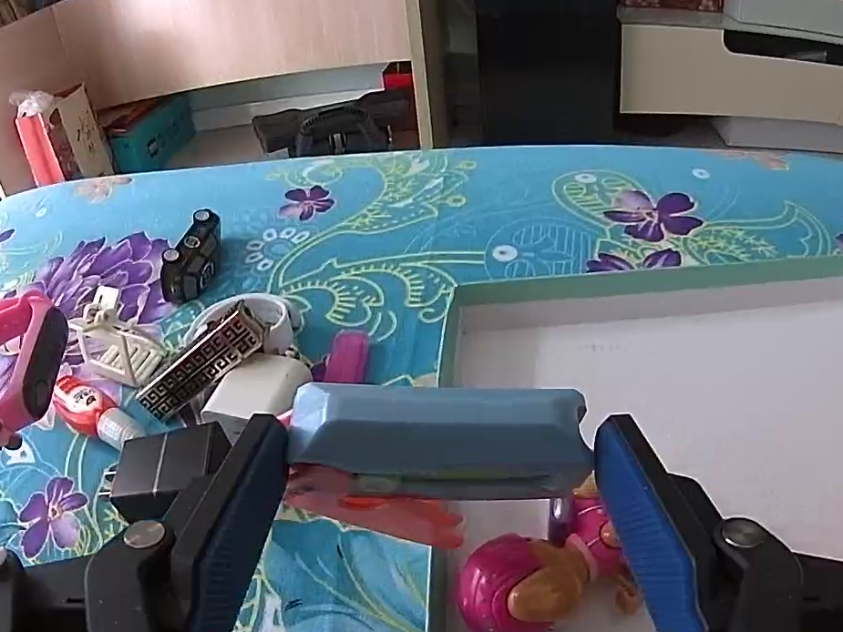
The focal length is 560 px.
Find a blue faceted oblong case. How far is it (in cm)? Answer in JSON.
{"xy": [440, 428], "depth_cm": 11.2}
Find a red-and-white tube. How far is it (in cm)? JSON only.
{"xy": [94, 410], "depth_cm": 24.8}
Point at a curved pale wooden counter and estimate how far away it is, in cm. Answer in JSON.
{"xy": [221, 9], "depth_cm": 133.5}
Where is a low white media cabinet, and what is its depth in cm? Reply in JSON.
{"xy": [796, 91], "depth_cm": 116.5}
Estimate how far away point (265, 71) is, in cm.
145.6
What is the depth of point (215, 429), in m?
0.22
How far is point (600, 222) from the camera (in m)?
0.36
